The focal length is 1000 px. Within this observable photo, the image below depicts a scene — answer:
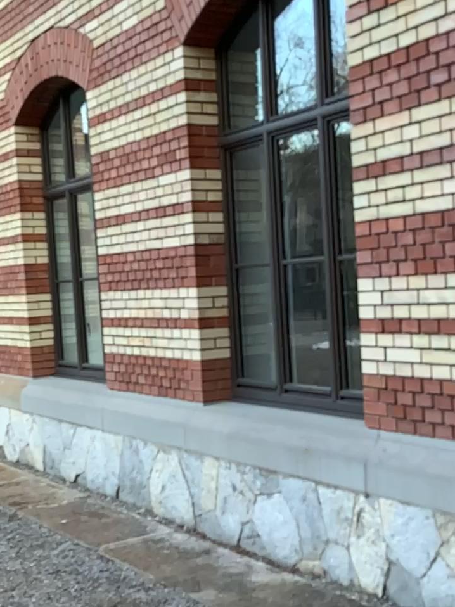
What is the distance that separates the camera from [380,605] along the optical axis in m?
4.74

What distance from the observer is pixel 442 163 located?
447 cm

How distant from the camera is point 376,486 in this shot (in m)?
4.86

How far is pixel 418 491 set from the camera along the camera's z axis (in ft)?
15.2

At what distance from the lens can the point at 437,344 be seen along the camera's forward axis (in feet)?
15.0

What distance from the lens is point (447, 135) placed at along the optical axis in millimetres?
4439

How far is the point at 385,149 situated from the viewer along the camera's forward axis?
4818 millimetres
